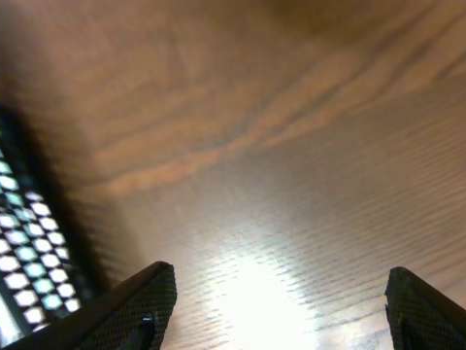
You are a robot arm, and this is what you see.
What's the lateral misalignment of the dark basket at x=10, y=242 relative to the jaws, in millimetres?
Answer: Left: 172 millimeters.
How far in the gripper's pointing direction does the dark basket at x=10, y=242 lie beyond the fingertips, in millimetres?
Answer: 90 millimeters.
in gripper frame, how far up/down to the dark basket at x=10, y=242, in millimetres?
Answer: Down: 51 millimeters.
